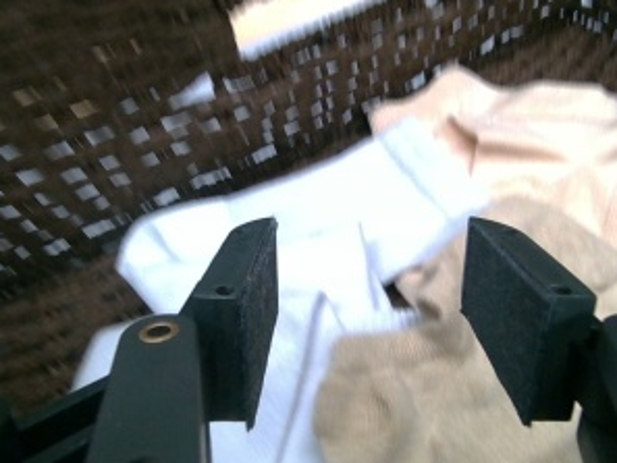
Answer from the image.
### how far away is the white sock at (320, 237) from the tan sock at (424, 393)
approximately 71mm

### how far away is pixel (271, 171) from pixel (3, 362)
approximately 137mm

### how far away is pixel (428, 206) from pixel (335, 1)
approximately 95mm

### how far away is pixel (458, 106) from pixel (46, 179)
approximately 191mm

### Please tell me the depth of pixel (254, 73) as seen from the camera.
approximately 187mm

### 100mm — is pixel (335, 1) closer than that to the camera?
no

